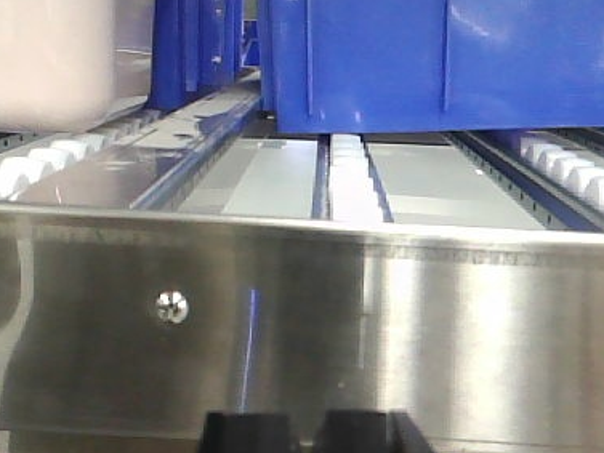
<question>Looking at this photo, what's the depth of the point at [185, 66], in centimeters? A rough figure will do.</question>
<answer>66 centimeters.</answer>
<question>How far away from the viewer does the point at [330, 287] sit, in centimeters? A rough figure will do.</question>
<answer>21 centimeters.</answer>
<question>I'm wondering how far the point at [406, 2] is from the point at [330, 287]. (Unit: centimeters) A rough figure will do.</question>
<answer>39 centimeters.</answer>
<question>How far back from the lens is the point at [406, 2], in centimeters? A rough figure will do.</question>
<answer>55 centimeters.</answer>
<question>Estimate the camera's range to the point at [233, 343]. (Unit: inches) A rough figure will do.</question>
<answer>8 inches.</answer>
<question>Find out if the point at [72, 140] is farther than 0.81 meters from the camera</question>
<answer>Nope.</answer>
